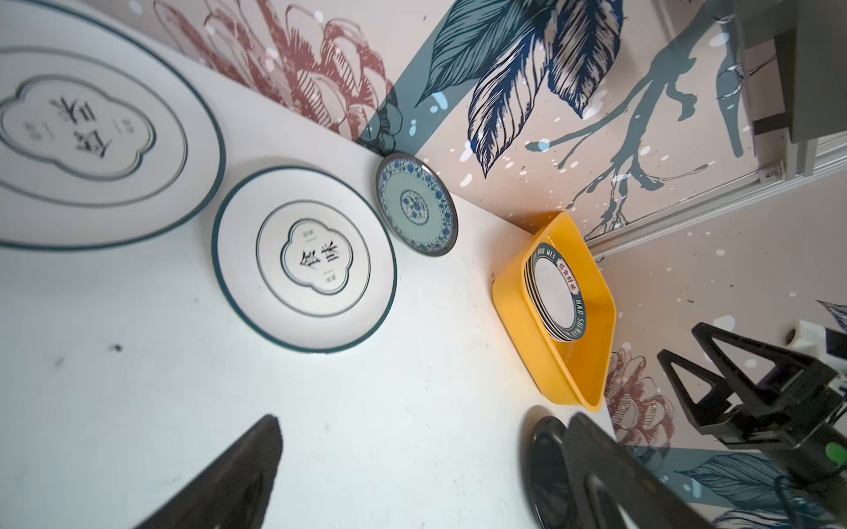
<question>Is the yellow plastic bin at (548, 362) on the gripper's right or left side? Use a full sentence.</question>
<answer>Relative to my fingers, the yellow plastic bin at (548, 362) is on my right.</answer>
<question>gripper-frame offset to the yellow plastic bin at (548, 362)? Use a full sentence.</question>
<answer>In the end effector's frame, the offset from the fingertips to the yellow plastic bin at (548, 362) is 193 mm to the right, 240 mm down and 266 mm forward.</answer>
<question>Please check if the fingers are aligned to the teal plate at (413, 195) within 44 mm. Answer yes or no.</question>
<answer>Yes.</answer>
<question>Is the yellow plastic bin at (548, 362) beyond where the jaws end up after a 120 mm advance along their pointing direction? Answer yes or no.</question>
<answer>Yes.</answer>
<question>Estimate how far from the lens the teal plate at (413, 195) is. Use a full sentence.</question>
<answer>The image puts the teal plate at (413, 195) at a depth of 439 mm.</answer>
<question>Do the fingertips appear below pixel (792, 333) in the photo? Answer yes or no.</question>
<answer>Yes.</answer>
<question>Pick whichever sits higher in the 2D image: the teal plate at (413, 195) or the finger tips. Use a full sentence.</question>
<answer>In the 2D image, the teal plate at (413, 195) appears higher than the finger tips.</answer>
